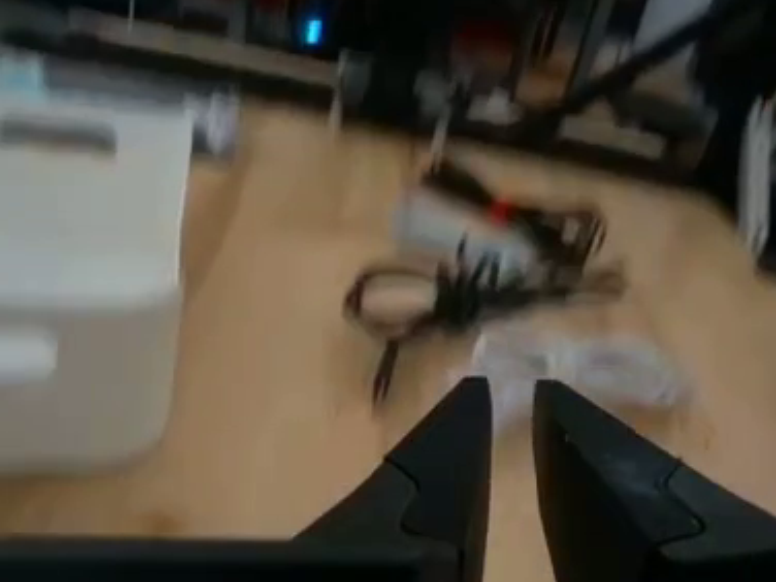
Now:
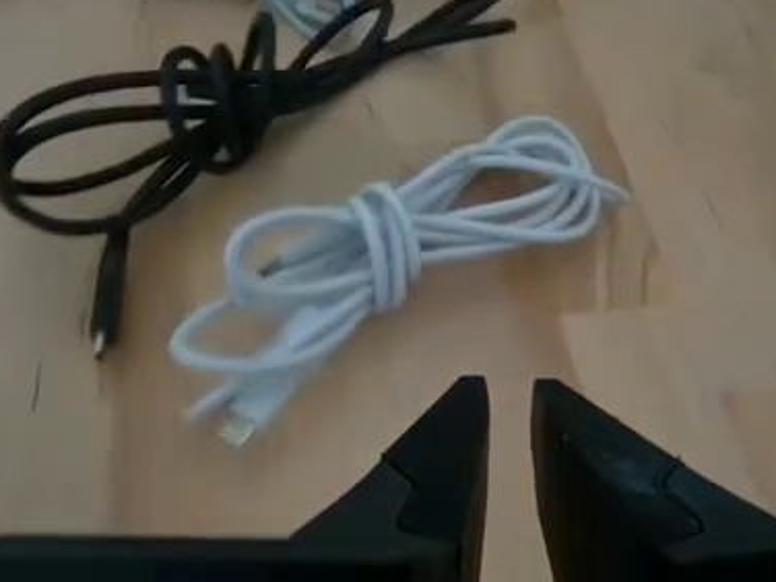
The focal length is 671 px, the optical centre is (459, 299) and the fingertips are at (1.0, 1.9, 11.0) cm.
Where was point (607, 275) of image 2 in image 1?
[680, 439]
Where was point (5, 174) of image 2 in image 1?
[354, 297]
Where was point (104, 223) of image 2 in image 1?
[388, 337]
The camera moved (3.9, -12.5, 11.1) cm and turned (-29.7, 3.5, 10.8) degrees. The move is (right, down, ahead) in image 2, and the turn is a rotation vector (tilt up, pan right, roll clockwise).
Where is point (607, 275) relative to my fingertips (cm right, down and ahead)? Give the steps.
Same point in image 1: (680, 439)
Lens distortion: small
With the camera's turn undone = (680, 439) rotated by (29.7, -3.5, -10.8) degrees = (632, 42)
Shift in y = 42 - 275 = -233 px
Pixels from centre = 42 - 299 = -257 px
Depth = (focal length · move down - pixels from centre · move ahead) / shift = (671 · (-12.5) - (-257) · 11.1) / (-233) = (-8387.5 - (-2852.7)) / (-233) = -5534.8 / (-233) = 23.8 cm
Right of the camera = (x - centre x) · depth / focal length = (607 - 459) · 23.8 / 671 = 5.2 cm
Down from the camera = (y - centre y) · depth / focal length = (275 - 299) · 23.8 / 671 = -0.9 cm
Offset = (right, down, depth) - fingertips = (5.2, -0.9, 23.8) - (1.0, 1.9, 11.0) = (4.2, -2.8, 12.8) cm
If I closed now, would that point be between the fingertips? no
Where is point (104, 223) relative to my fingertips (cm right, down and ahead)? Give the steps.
Same point in image 1: (388, 337)
Lens distortion: small
With the camera's turn undone = (388, 337) rotated by (29.7, -3.5, -10.8) degrees = (309, -14)
Shift in y = -14 - 223 = -237 px
Pixels from centre = -14 - 299 = -313 px
Depth = (focal length · move down - pixels from centre · move ahead) / shift = (671 · (-12.5) - (-313) · 11.1) / (-237) = (-8387.5 - (-3474.3)) / (-237) = -4913.2 / (-237) = 20.7 cm
Right of the camera = (x - centre x) · depth / focal length = (104 - 459) · 20.7 / 671 = -11.0 cm
Down from the camera = (y - centre y) · depth / focal length = (223 - 299) · 20.7 / 671 = -2.3 cm
Offset = (right, down, depth) - fingertips = (-11.0, -2.3, 20.7) - (1.0, 1.9, 11.0) = (-12.0, -4.2, 9.7) cm
If I closed now, would that point be between the fingertips? no
